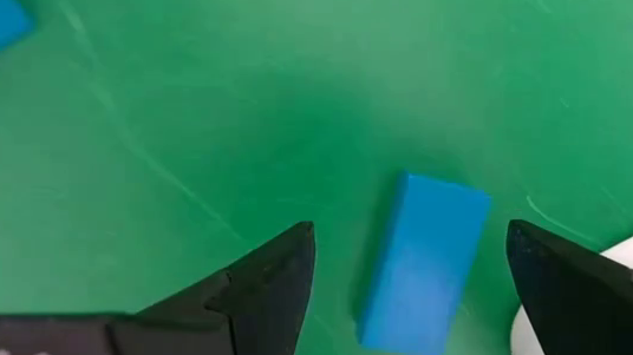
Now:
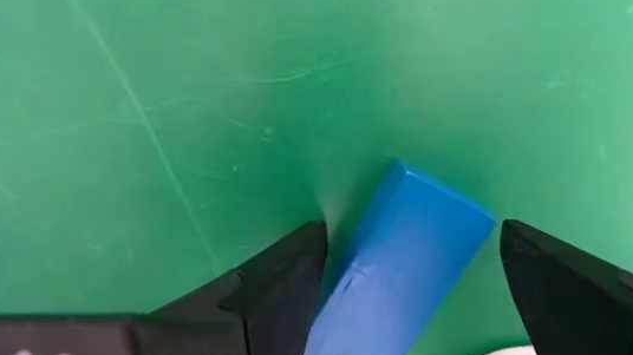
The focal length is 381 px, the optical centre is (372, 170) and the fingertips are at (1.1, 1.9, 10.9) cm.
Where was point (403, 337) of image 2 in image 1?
[442, 316]
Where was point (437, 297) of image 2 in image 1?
[462, 276]
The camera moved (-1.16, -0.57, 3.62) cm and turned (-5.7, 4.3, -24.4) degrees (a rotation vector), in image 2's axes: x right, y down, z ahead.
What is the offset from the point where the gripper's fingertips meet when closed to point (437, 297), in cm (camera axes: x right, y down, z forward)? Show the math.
Same point in image 1: (462, 276)
Lens distortion: small
Corrected for the turn = (462, 276) rotated by (5.7, -4.3, 24.4) degrees = (389, 257)
Parallax in x = 389 - 437 = -48 px
Pixels from centre = 389 - 372 = 17 px
Depth = (focal length * move right - pixels from centre * move ahead) / parallax = (381 * (-1.16) - 17 * 3.62) / (-48) = (-441.96 - 61.54) / (-48) = -503.5 / (-48) = 10.5 cm
Right of the camera = (x - centre x) * depth / focal length = (437 - 372) * 10.5 / 381 = 1.8 cm
Down from the camera = (y - centre y) * depth / focal length = (297 - 170) * 10.5 / 381 = 3.5 cm
Offset = (right, down, depth) - fingertips = (1.8, 3.5, 10.5) - (1.1, 1.9, 10.9) = (0.7, 1.6, -0.4) cm
Is that point where the fingertips would close? maybe
